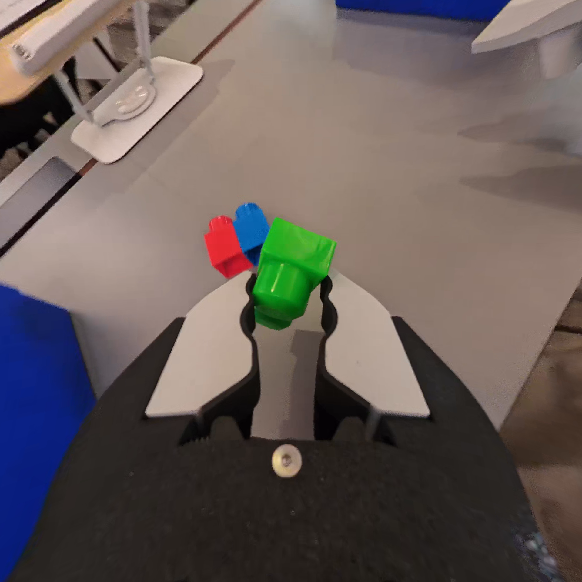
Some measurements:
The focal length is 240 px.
Q1. Is it the grey table near (393, 195) or the spot at pixel (168, 521) that's closer to the camera?
A1. the spot at pixel (168, 521)

Q2. Is it the spot at pixel (182, 26) or the spot at pixel (117, 69) that's closer to the camera?
A2. the spot at pixel (182, 26)

Q3. Is it the spot at pixel (248, 428) or the spot at pixel (187, 178) that's closer to the camera?
A3. the spot at pixel (248, 428)

